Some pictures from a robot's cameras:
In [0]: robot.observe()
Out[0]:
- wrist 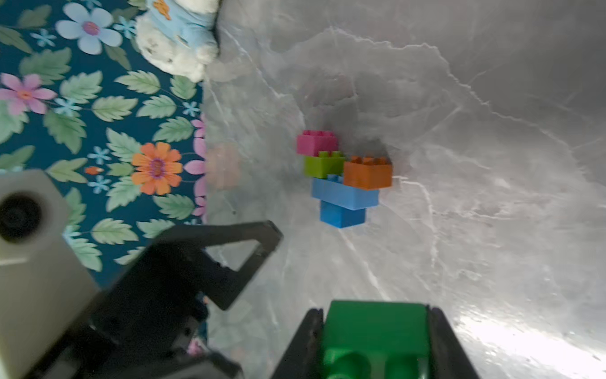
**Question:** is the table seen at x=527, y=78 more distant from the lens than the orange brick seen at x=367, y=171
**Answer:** no

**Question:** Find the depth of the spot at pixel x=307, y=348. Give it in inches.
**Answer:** 3.1

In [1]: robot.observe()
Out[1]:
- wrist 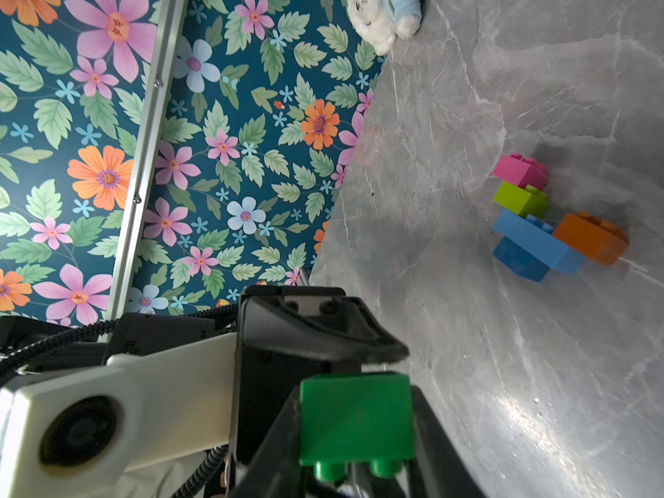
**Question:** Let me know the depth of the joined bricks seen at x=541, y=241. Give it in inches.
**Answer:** 8.1

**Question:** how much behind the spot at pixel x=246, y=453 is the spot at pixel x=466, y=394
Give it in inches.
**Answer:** 5.5

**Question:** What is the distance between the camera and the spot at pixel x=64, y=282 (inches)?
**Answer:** 25.8

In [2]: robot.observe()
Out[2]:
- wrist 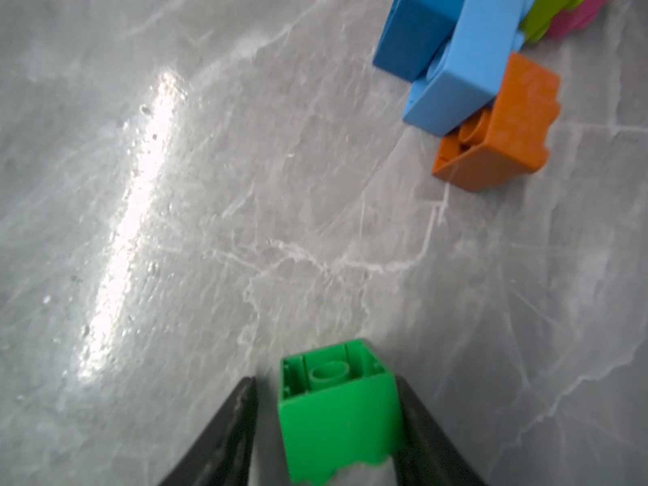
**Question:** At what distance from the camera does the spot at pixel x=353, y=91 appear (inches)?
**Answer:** 4.5

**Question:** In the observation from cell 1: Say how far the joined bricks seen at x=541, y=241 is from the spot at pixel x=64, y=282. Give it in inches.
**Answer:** 34.4

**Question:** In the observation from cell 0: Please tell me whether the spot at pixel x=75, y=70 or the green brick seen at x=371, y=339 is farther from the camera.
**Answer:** spot at pixel x=75, y=70

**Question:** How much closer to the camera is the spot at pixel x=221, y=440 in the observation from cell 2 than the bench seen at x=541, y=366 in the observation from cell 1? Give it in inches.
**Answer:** 6.1

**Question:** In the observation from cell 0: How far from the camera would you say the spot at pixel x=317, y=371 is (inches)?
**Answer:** 3.4

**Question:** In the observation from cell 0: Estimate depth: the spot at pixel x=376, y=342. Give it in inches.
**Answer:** 3.3

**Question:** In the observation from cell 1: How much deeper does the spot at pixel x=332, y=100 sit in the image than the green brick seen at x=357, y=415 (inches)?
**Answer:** 21.7

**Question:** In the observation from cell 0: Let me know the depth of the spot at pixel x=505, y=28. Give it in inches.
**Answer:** 6.5

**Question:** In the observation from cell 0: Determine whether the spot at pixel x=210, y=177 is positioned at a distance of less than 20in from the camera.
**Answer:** no

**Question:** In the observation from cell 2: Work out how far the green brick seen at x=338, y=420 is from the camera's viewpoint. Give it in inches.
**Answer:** 2.7

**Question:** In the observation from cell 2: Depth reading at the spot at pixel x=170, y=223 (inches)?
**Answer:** 3.9

